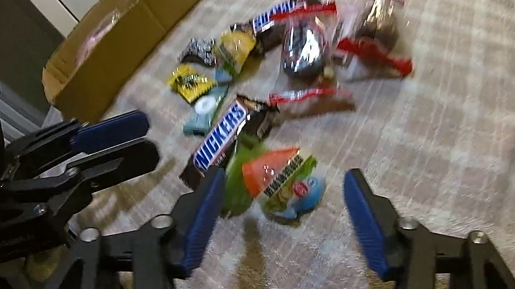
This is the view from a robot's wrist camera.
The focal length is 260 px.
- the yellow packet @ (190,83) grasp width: 0.026 meters.
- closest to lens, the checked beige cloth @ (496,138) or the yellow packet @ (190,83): The checked beige cloth.
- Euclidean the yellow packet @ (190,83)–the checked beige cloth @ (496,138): 0.241 meters.
